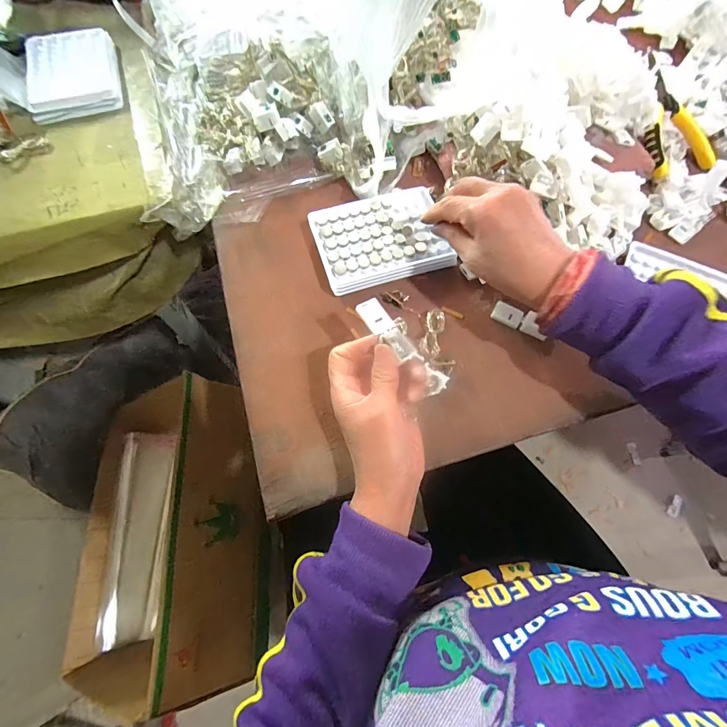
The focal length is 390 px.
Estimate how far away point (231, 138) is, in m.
0.392
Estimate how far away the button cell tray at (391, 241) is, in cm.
39.0
